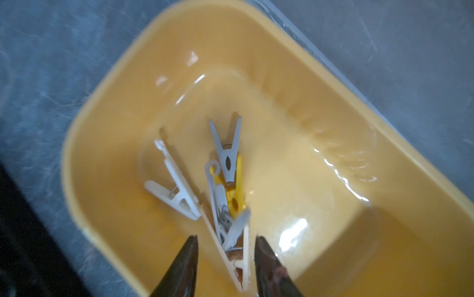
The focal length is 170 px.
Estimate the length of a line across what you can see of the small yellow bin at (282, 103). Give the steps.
Real size ≈ 20.6 cm
Edges: (64, 148), (413, 148)
Size in the image = 413 - 64 = 349 px
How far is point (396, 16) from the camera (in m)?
0.146
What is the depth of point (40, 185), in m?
0.179
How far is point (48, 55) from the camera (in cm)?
18.2
